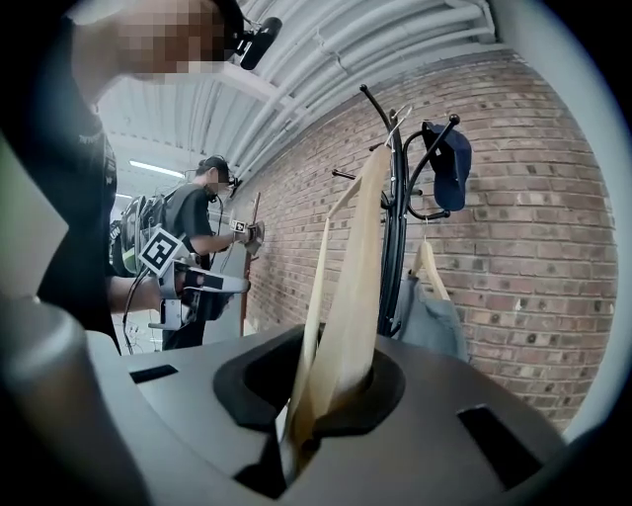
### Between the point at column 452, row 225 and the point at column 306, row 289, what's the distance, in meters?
That's roughly 0.857 m.

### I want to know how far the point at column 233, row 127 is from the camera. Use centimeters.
Depth: 157.4 cm.

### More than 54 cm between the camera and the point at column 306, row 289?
Yes

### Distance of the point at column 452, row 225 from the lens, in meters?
Close to 0.436 m.

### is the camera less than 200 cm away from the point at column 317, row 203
Yes

